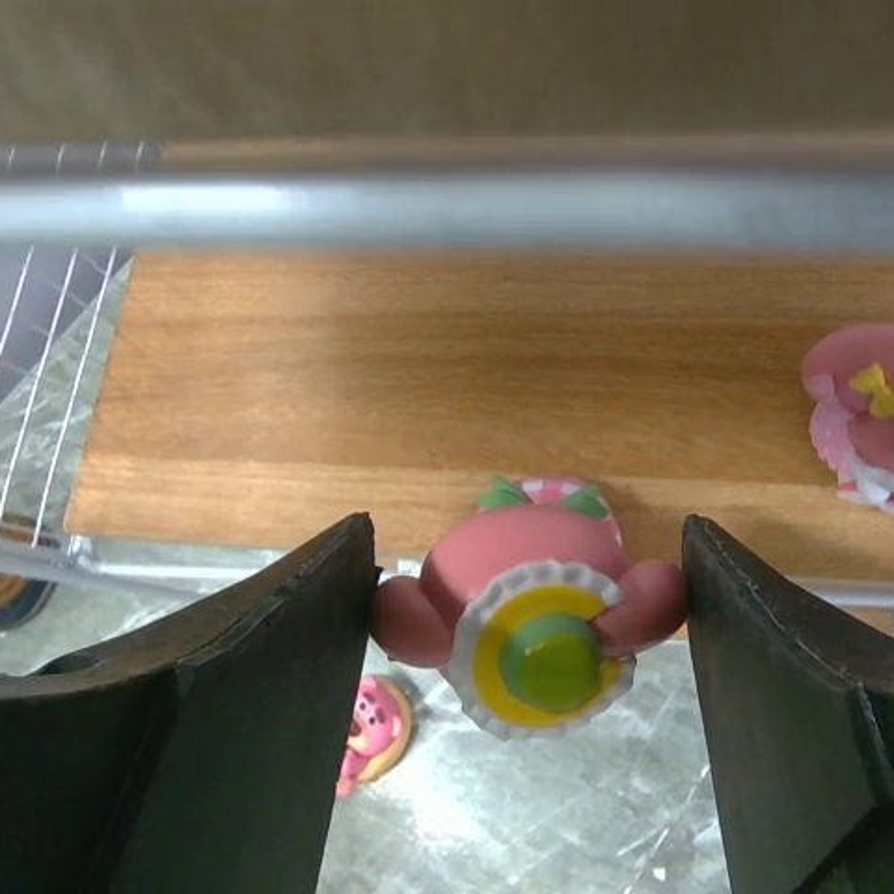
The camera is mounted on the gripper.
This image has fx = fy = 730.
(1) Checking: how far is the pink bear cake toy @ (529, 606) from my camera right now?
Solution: Approx. 12.1 centimetres
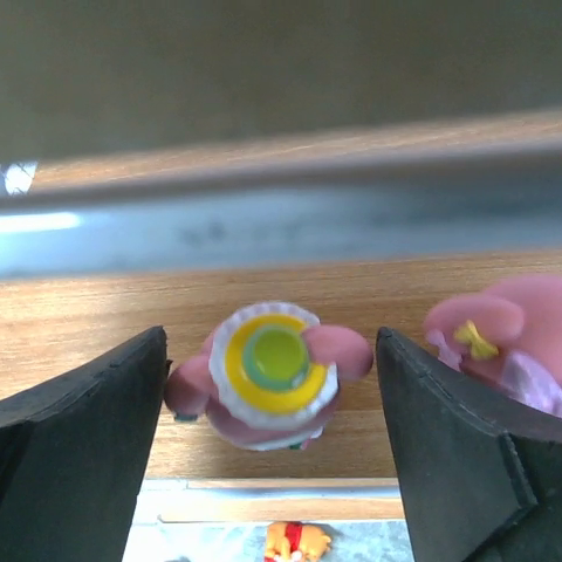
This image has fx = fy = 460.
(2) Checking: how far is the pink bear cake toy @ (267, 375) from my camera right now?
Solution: Approx. 11.3 centimetres
